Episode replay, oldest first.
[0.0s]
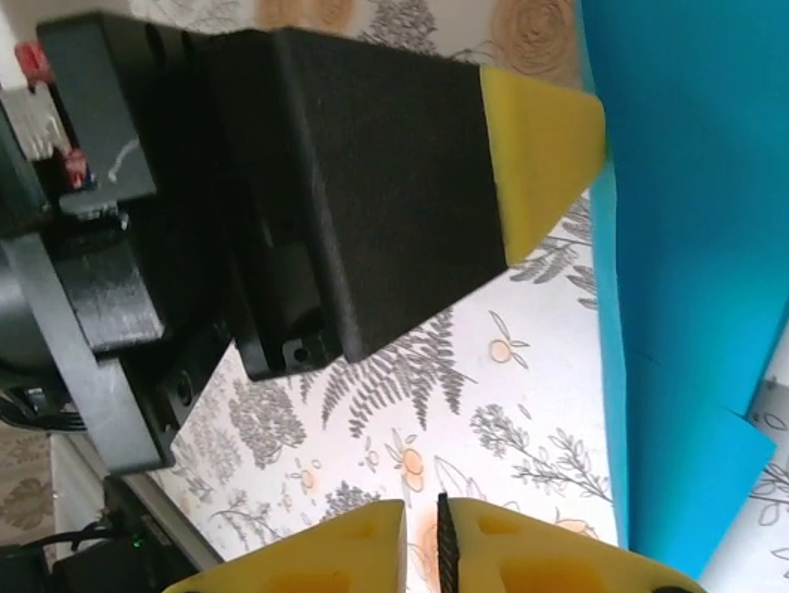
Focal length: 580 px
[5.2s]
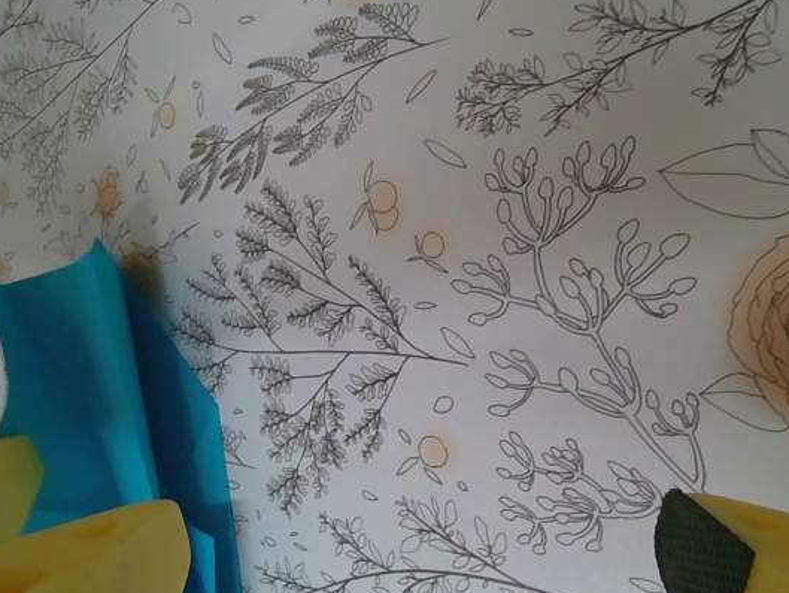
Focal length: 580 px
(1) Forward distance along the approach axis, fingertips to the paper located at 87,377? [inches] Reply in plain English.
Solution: The remaining forward travel before the fingers are even with the paper located at 87,377 is 3.8 in.
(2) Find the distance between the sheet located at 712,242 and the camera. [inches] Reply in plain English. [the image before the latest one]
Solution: Measured from the camera, the sheet located at 712,242 is 5.6 in away.
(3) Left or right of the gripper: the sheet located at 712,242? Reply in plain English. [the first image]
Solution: In the photo, the sheet located at 712,242 is found to the right of the gripper.
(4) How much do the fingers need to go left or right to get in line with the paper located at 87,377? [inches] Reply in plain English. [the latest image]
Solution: The lateral move that lines the hand up with the paper located at 87,377 is 4.4 in to the left.
